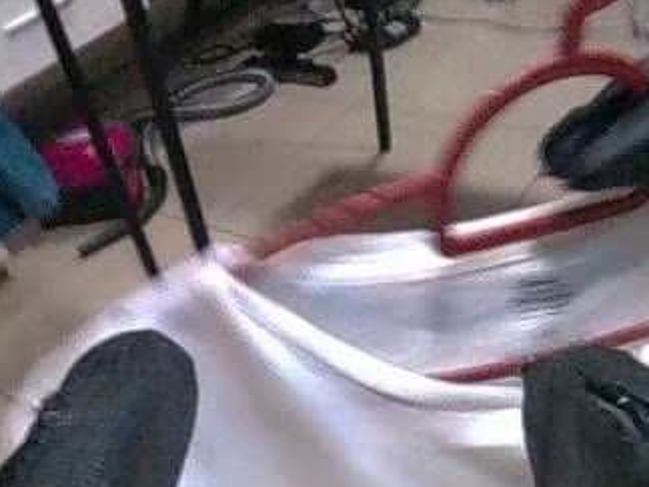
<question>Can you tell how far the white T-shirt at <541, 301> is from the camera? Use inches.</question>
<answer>around 11 inches</answer>
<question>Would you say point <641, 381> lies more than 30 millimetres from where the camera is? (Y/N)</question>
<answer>Y</answer>
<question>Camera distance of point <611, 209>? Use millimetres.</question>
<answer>around 268 millimetres</answer>
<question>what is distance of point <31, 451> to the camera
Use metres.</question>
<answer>around 0.07 metres</answer>
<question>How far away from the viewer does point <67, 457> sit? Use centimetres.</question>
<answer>around 7 centimetres</answer>
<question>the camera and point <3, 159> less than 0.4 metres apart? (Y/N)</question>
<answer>N</answer>
